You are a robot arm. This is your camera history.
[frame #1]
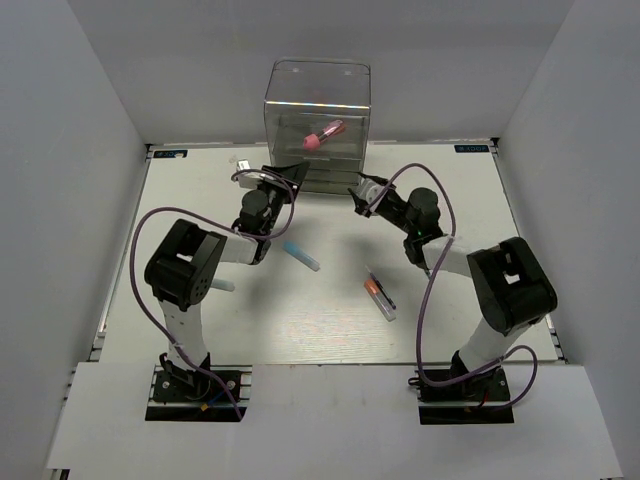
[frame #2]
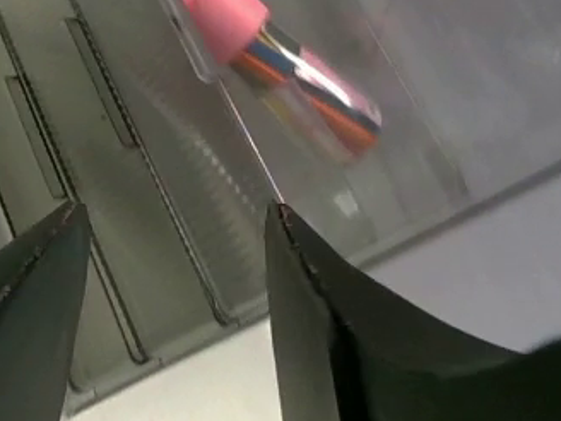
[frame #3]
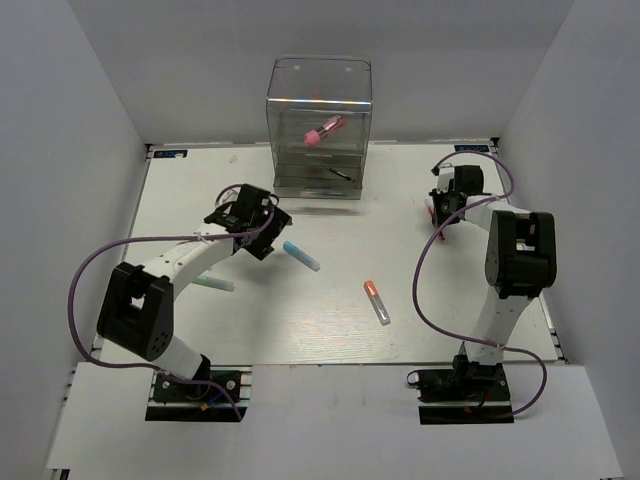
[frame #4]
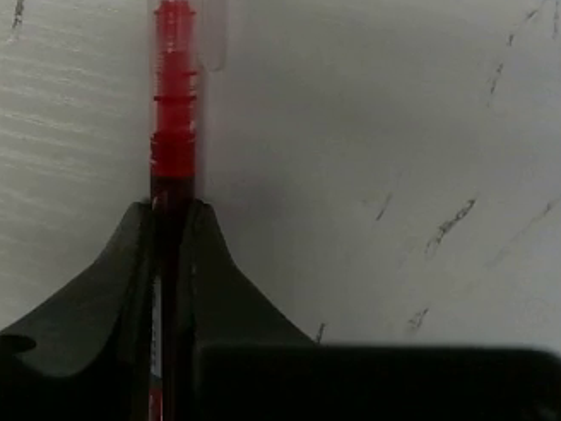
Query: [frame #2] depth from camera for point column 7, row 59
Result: Depth: 32.8 centimetres.
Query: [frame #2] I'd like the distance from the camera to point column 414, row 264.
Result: It's roughly 48.3 centimetres from the lens.
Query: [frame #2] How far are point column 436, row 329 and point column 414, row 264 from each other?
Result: Straight line: 40.3 centimetres.
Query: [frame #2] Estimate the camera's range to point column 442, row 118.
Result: 42.5 centimetres from the camera.
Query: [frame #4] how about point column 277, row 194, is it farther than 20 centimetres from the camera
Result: no
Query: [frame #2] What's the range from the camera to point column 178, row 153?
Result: The camera is 28.9 centimetres from point column 178, row 153.
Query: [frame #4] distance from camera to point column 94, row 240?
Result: Around 15.0 centimetres.
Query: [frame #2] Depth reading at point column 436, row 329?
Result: Point column 436, row 329 sits about 8.7 centimetres away.
